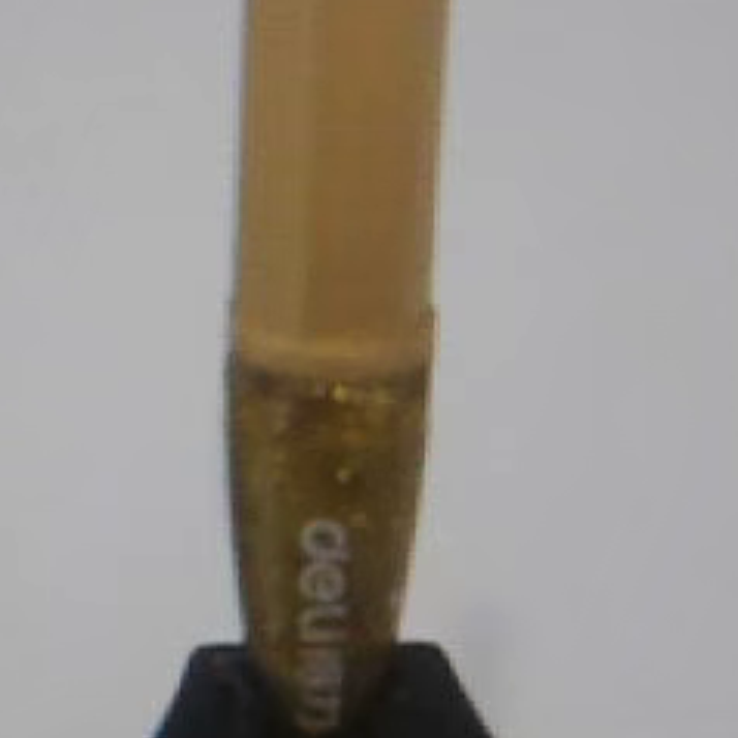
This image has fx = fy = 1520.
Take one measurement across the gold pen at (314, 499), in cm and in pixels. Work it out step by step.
Real size ≈ 1.3 cm
Edges: (234, 495), (414, 504)
Size in the image = sqrt((414 - 234)^2 + (504 - 495)^2) = 180 px
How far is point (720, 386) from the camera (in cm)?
43.5
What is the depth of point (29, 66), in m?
0.593
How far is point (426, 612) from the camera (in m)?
0.369
